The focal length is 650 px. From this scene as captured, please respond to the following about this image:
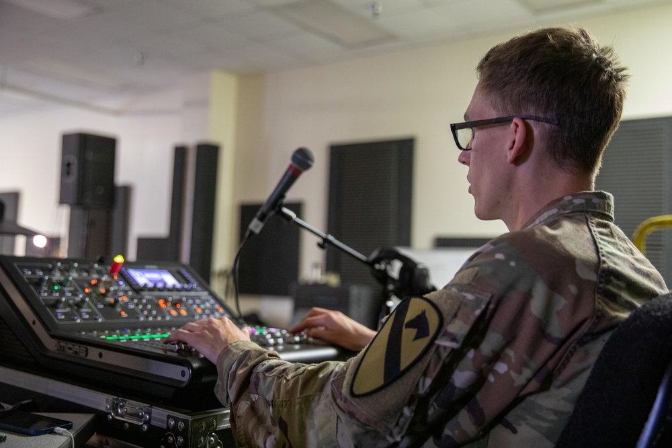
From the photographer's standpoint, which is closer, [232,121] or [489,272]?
[489,272]

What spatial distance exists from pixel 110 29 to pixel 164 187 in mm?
2188

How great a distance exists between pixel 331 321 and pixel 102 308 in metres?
0.49

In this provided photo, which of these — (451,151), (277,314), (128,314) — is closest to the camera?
(128,314)

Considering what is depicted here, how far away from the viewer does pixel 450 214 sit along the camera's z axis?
5535mm

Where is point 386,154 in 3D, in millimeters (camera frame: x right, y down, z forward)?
(458, -633, 5938)

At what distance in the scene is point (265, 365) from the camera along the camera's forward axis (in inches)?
40.3

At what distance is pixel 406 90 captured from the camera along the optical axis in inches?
232

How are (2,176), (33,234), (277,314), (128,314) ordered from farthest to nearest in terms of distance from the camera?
(2,176) > (277,314) > (33,234) > (128,314)

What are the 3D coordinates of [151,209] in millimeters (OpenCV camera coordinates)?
(-2150, -172, 7562)

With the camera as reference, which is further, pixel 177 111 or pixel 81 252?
pixel 177 111

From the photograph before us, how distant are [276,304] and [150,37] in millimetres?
2842

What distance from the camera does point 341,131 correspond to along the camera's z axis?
6301 millimetres

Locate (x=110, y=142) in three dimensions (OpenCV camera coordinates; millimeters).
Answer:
(-1907, -688, 5488)

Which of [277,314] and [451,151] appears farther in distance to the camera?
[277,314]

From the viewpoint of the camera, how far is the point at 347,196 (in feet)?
20.2

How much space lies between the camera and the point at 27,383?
4.09 ft

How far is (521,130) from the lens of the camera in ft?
3.29

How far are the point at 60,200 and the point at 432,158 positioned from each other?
10.4 feet

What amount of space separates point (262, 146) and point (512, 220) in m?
5.99

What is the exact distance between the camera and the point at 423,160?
576 cm

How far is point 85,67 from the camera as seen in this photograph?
6973mm

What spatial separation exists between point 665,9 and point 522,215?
449cm
